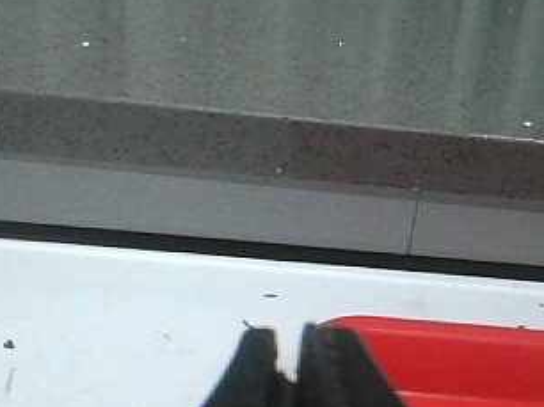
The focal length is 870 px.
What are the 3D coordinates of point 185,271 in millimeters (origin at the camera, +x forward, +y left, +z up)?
(526, 52, -41)

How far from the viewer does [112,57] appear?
0.587 meters

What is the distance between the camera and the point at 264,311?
19.40 inches

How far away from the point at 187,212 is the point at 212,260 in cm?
3.4

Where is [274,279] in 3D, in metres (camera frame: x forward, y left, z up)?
(0.527, -0.002, -0.046)

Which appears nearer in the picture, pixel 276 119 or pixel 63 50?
pixel 276 119

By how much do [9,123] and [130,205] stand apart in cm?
8.6

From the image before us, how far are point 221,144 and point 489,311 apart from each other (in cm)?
18.8

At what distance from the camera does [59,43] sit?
606 mm

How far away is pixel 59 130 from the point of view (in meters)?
0.516

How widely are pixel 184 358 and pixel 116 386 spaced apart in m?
0.040

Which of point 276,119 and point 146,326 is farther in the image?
point 276,119

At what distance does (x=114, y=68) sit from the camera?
56.6cm

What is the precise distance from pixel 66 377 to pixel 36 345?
3.1 cm

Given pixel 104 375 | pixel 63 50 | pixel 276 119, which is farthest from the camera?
pixel 63 50

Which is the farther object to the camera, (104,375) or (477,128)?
(477,128)

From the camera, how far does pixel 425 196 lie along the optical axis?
536 mm

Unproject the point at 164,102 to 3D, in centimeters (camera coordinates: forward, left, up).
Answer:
(51.2, 6.3, 5.9)

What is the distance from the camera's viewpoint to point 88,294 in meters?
0.493

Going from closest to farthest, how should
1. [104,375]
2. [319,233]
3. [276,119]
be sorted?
[104,375], [276,119], [319,233]

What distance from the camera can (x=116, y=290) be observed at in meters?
0.498

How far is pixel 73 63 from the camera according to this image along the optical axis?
565 mm

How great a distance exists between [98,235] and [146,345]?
12.4 cm
